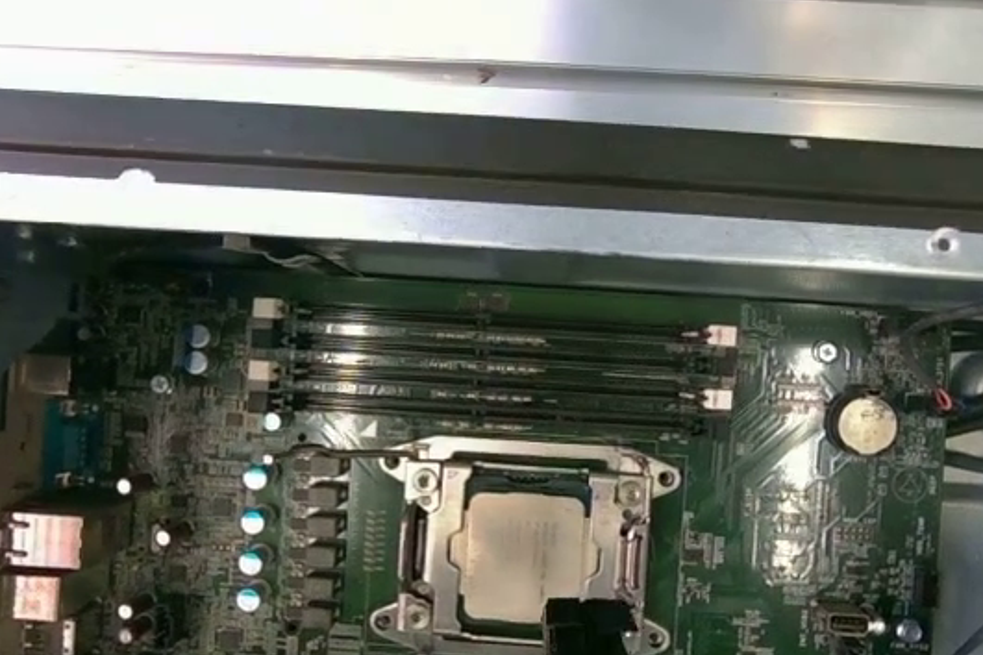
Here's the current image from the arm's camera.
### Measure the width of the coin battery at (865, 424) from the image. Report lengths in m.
0.024 metres, roughly.

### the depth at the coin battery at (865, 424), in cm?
Close to 24.9 centimetres.

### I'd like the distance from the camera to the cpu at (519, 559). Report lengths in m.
About 0.248 metres from the camera.

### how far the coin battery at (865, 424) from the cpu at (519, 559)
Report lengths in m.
0.126 metres or so.

